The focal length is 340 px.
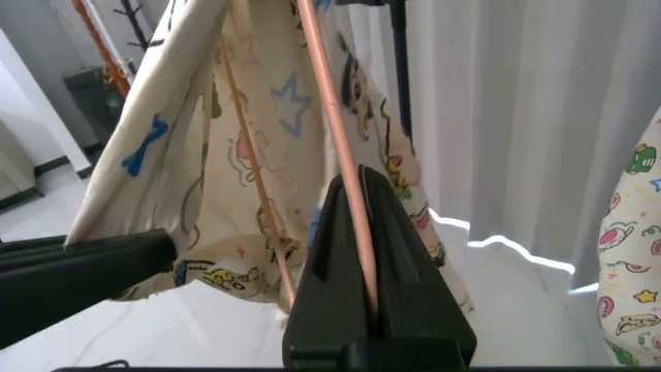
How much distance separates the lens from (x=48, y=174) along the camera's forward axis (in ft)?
11.06

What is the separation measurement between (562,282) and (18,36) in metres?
4.01

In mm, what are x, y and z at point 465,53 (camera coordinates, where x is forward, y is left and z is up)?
(1160, -486, 470)

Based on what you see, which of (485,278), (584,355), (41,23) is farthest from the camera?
(41,23)

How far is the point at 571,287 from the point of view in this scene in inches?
48.29

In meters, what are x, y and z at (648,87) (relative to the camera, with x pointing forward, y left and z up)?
(0.843, -0.828, 0.257)

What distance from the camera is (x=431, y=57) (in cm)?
127.2

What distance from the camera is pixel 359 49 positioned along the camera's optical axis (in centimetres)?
148.5

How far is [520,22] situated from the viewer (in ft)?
3.21

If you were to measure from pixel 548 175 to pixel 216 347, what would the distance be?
1444mm

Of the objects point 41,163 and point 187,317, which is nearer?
point 187,317

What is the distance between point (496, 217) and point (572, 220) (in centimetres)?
29.6

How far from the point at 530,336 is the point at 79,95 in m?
3.58

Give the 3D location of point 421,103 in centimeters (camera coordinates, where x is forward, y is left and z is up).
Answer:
(142.8, -40.8, 35.7)

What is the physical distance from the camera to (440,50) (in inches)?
48.27

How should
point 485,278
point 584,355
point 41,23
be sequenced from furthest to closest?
point 41,23 > point 485,278 > point 584,355

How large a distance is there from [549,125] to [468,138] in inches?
12.05

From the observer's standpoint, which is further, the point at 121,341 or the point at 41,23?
the point at 41,23

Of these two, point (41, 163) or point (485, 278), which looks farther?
point (41, 163)

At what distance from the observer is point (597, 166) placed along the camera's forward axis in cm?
103.8

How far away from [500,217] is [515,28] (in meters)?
0.78

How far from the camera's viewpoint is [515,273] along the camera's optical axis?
133.4 cm

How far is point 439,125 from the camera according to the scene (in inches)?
55.99
